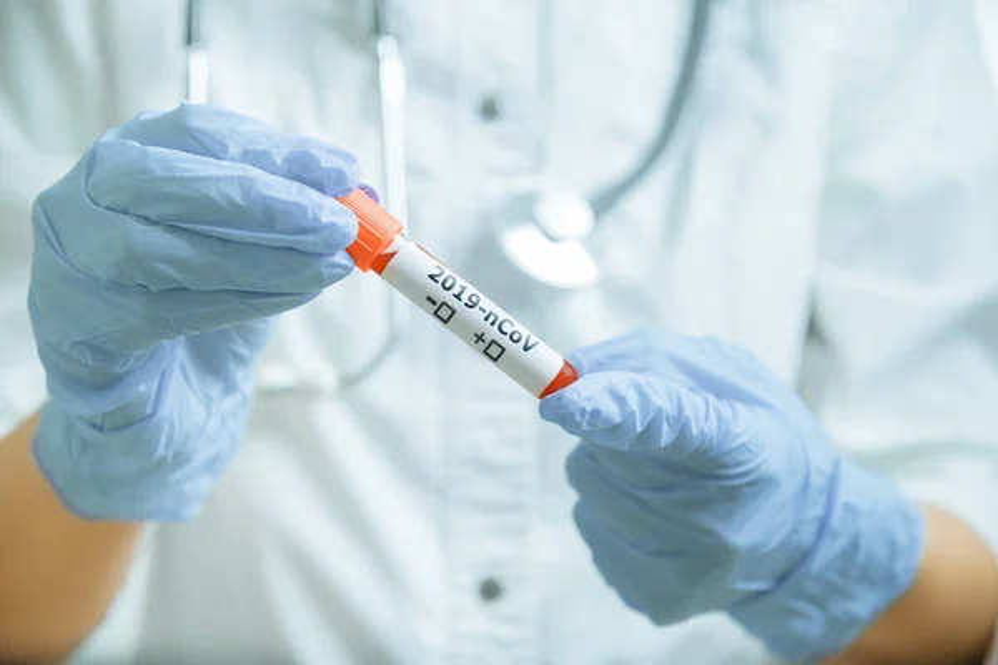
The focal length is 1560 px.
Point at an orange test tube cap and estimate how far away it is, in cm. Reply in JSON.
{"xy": [370, 228], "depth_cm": 49.8}
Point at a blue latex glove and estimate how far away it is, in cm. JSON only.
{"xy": [172, 298], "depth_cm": 50.2}
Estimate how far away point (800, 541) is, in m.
0.60
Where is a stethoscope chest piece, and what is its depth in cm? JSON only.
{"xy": [548, 236], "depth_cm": 61.5}
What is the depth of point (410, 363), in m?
0.65
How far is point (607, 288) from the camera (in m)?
0.67
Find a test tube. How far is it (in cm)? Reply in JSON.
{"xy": [453, 301], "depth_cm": 50.3}
